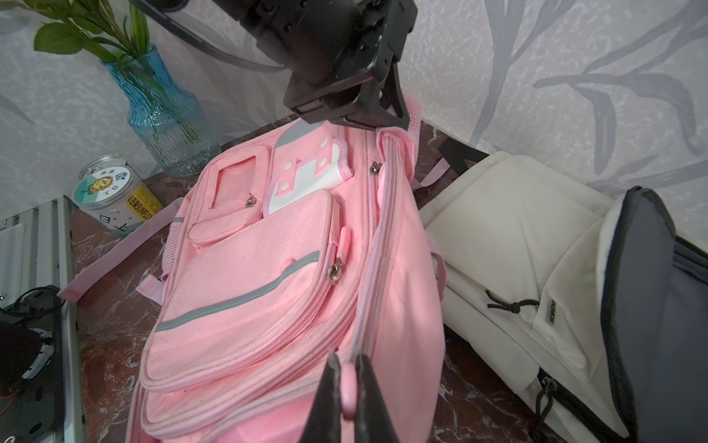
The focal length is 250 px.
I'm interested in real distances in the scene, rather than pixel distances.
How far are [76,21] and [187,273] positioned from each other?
0.364m

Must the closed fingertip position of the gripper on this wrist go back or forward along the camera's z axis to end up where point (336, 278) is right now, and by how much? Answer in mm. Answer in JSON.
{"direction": "forward", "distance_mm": 62}

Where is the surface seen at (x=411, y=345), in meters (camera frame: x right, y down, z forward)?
(0.031, 0.054, 0.118)

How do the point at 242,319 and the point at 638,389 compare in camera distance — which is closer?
the point at 242,319

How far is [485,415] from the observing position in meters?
0.263

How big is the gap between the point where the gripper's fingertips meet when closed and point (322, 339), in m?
0.038

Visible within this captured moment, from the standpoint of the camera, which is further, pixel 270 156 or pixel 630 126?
pixel 630 126

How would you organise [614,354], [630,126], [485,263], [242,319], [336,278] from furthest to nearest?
[630,126] > [485,263] > [614,354] > [242,319] > [336,278]

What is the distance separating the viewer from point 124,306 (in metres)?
0.356

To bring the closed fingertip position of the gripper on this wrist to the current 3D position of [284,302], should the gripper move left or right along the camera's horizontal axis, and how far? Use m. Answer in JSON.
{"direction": "left", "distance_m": 0.043}

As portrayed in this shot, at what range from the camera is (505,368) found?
252mm

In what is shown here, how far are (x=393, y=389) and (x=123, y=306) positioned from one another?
0.422 meters

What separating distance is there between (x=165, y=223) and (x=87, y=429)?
0.272 metres

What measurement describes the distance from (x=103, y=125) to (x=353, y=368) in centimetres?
65.0

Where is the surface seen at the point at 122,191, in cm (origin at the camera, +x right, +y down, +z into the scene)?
(-33.7, -4.5, 37.5)

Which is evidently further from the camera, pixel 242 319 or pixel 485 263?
pixel 485 263

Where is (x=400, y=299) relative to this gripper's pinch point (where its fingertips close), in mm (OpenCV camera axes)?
(26, -15, 27)

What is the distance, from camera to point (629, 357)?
8.40 inches

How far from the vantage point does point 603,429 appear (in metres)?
0.222

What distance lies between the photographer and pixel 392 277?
127 millimetres

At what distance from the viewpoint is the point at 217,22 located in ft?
1.618

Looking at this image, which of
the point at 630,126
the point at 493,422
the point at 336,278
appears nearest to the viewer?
the point at 336,278

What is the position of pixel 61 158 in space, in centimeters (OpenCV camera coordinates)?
(-53.7, -11.4, 46.8)

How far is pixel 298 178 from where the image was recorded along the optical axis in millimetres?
246

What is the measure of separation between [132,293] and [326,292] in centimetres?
37.3

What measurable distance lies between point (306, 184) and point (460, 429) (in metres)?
0.282

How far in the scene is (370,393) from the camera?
7.3 centimetres
